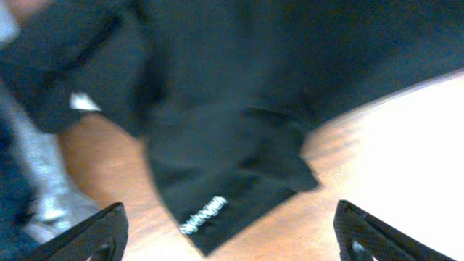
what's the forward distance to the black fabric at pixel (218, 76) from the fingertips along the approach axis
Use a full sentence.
The approach-axis offset between the TCP and the black fabric at pixel (218, 76) is 154 millimeters.

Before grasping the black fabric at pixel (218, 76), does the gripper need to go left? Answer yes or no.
yes

